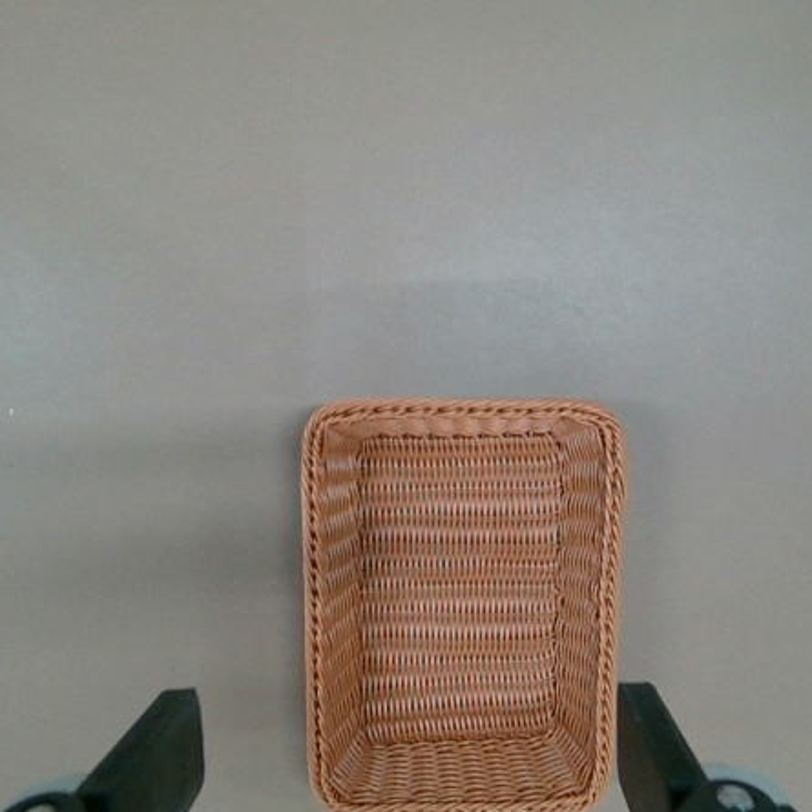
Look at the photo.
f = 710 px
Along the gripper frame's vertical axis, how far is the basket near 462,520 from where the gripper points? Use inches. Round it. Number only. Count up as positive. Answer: -2
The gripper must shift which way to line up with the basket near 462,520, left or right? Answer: right
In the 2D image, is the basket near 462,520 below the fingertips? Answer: no
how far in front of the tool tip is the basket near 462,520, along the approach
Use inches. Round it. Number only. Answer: 17
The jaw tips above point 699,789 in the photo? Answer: yes
